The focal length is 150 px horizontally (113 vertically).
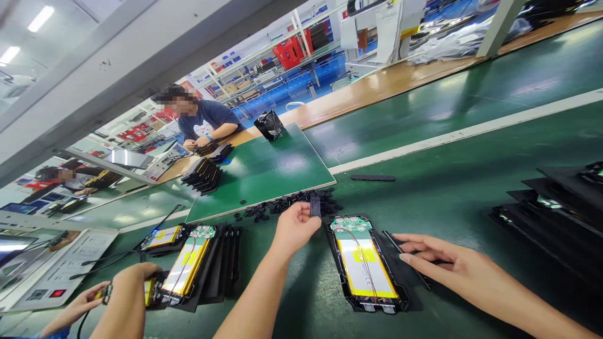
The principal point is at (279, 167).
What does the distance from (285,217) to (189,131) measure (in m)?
1.417

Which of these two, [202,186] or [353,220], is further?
[202,186]

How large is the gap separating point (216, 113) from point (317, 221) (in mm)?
1240

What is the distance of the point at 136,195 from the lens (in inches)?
51.80

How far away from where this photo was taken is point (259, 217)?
0.470 m

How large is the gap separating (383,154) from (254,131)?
3.754 ft

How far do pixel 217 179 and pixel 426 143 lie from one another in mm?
822

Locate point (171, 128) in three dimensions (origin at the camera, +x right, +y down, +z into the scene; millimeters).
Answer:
(-2647, -1286, 3628)

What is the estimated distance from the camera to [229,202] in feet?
2.109

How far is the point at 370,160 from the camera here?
0.462 meters

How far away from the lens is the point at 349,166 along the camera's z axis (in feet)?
1.554

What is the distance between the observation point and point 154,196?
118.1cm

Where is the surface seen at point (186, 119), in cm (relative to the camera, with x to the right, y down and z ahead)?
(-78.5, -54.6, 125.3)

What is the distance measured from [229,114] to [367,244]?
4.110 ft

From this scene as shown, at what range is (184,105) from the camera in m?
1.223

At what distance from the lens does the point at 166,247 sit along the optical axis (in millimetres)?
481

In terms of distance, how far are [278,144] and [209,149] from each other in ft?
1.967

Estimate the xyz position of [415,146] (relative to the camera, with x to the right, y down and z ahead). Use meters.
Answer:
(0.402, -0.080, 0.432)

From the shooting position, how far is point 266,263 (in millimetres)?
238
